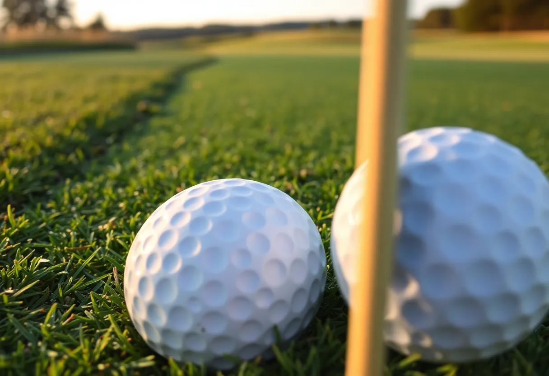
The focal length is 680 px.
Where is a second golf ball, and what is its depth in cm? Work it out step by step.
Pixel: (224, 272)
Endpoints: (130, 315), (318, 231)
Size in the image = √((318 − 130)² + (315 − 231)²) = 206 px
Physical size ≈ 4.3 cm
Distance from the camera = focal length × physical size / size in the image = 680 × 4.3 / 206 = 14.2 cm
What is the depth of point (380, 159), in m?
0.139
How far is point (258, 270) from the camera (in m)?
0.143
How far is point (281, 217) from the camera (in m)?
0.144
